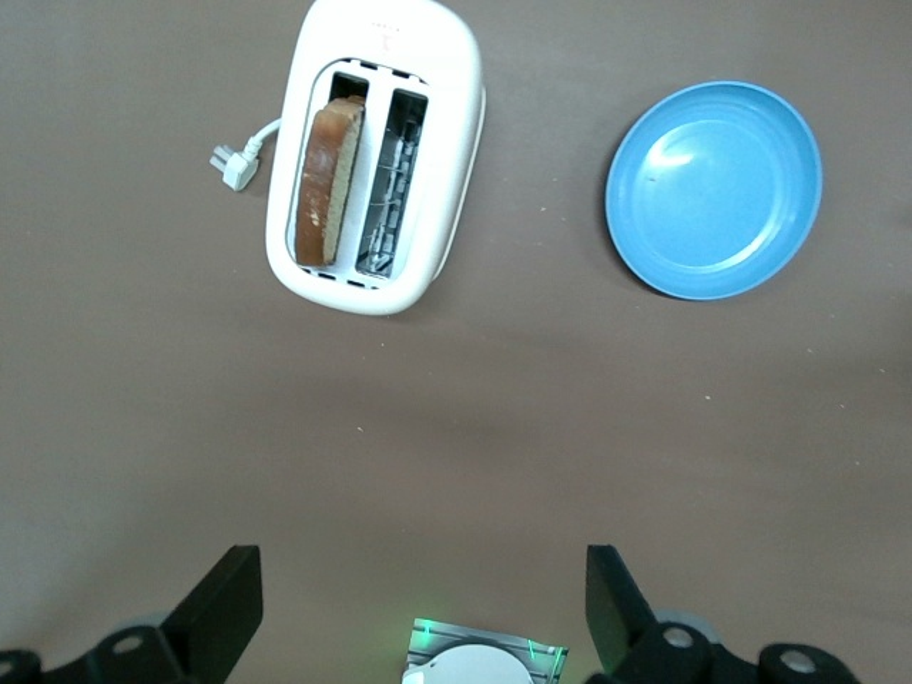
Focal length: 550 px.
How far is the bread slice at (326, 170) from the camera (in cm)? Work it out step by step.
True size ≈ 10.8 cm
Edge pixels: (308, 264), (341, 98)
Apparent size = √((341 − 308)² + (264 − 98)²) = 169 px
Distance = focal length × true size ÷ apparent size = 550 × 10.8 ÷ 169 = 35.1 cm
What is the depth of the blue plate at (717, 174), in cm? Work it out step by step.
True size ≈ 19.7 cm
Edge pixels: (641, 117), (786, 261)
Apparent size = √((786 − 641)² + (261 − 117)²) = 204 px
Distance = focal length × true size ÷ apparent size = 550 × 19.7 ÷ 204 = 53.1 cm
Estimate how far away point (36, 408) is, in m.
0.61
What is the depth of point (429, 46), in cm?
35.9
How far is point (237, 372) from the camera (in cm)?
59.5
